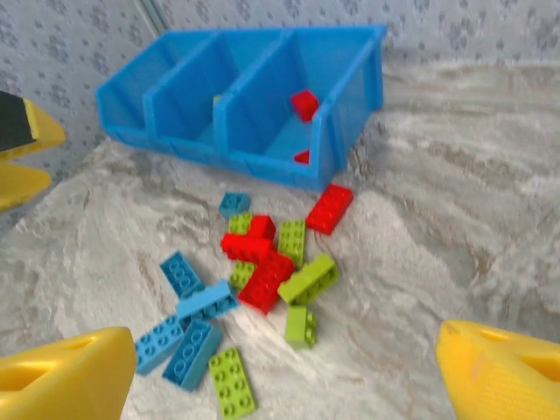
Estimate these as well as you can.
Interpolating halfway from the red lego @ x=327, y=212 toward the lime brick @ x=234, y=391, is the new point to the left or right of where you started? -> Left.
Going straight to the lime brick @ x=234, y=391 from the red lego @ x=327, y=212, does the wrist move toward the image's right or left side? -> Left.
